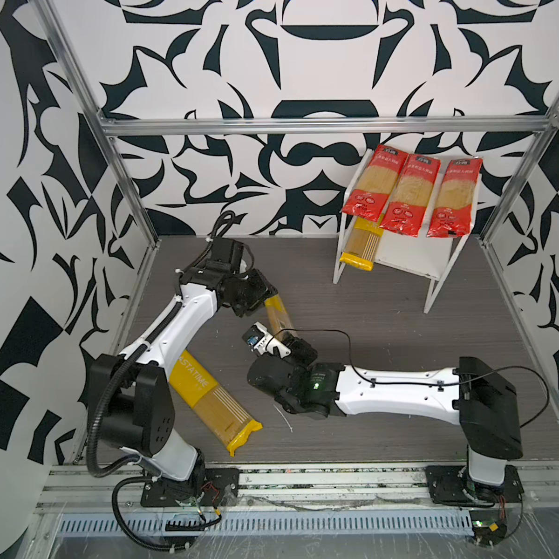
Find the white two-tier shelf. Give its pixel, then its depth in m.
(364, 243), 0.971 m
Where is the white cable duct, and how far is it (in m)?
(438, 521), 0.720 m
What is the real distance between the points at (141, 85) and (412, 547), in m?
1.201
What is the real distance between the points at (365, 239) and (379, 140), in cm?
29.7
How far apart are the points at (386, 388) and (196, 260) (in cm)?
42.2
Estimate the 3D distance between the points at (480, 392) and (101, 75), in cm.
106.8
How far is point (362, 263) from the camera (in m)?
0.931
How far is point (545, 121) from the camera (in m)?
0.952
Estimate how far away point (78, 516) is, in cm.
72.4
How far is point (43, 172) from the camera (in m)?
0.770
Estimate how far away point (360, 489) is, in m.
0.760
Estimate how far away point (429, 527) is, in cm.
71.4
